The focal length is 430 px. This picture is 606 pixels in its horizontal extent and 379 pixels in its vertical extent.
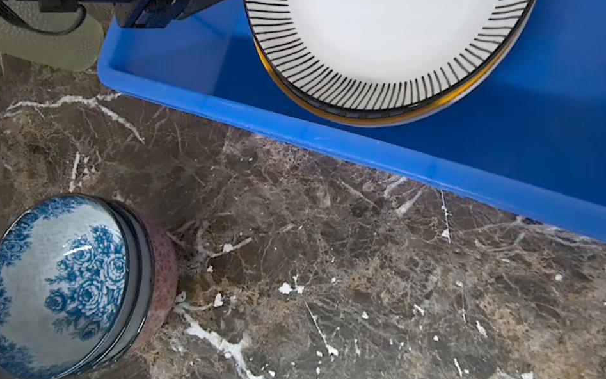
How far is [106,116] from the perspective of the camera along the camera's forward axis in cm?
47.7

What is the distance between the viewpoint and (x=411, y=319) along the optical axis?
0.284 m

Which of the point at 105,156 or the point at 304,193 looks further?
the point at 105,156

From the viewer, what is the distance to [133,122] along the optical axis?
45.5 centimetres

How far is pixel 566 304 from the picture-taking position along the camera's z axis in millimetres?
236

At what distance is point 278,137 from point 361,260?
0.372 feet

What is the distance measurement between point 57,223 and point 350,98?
0.245 meters

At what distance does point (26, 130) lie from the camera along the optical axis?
54.2 cm

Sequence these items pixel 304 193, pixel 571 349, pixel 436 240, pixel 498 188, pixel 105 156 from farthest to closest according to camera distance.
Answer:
pixel 105 156, pixel 304 193, pixel 436 240, pixel 571 349, pixel 498 188

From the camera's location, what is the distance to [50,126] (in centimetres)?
52.1

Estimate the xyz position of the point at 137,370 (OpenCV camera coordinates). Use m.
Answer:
(-0.135, 0.143, 0.404)

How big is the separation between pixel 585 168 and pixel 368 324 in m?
0.171

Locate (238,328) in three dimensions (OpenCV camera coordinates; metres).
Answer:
(-0.046, 0.101, 0.357)

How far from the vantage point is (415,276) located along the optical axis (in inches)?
11.29

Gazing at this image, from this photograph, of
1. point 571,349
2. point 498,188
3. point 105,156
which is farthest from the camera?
point 105,156

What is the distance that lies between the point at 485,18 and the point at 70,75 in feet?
1.476

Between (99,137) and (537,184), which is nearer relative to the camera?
(537,184)

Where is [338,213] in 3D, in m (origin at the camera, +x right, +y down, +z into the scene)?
(0.029, 0.017, 0.325)

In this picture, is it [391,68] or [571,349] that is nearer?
[571,349]

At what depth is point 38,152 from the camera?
1.718ft

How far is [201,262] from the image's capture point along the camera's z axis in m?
0.386

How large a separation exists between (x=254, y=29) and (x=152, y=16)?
0.067 m

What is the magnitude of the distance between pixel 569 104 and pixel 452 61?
0.255 feet
